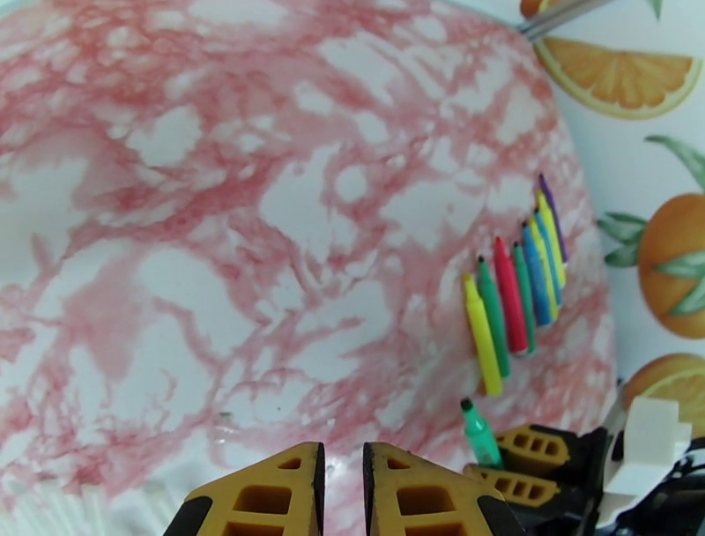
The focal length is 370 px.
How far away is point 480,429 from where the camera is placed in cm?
18.3

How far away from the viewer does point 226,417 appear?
0.680ft

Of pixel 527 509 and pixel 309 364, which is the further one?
pixel 309 364

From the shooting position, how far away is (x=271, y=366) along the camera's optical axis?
0.23m

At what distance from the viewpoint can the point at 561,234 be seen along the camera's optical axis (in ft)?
1.34

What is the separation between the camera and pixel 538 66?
49.5 centimetres

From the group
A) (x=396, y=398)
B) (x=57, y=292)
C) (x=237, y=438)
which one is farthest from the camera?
(x=396, y=398)

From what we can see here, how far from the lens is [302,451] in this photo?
0.268 ft

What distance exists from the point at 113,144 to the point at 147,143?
0.077 ft

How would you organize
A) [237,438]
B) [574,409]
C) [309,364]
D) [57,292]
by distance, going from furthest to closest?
[574,409], [309,364], [237,438], [57,292]

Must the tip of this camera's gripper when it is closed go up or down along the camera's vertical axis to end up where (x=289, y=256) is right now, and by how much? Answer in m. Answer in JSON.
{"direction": "up", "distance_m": 0.058}

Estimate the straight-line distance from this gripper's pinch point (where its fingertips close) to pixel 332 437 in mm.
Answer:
165

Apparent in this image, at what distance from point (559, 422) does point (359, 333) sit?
34.6 centimetres

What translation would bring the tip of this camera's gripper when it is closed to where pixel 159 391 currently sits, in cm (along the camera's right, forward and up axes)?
(-10.9, 9.8, -2.0)

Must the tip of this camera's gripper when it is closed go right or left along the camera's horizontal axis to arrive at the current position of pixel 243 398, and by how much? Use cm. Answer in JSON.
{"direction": "left", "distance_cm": 6.4}

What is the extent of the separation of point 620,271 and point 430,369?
1.730 feet

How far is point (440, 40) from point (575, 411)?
52.2cm

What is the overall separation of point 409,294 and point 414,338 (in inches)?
1.36

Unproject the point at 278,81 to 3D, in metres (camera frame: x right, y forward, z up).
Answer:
(-0.049, 0.247, 0.141)

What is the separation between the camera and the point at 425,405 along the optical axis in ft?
0.94

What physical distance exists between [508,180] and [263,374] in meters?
0.33

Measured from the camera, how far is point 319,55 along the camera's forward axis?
0.879 feet

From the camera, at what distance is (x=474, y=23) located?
40.6cm

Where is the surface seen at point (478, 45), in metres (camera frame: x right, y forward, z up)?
(0.176, 0.397, 0.298)

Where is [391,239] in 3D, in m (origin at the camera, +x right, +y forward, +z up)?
(0.036, 0.283, 0.025)

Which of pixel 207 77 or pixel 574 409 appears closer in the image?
pixel 207 77
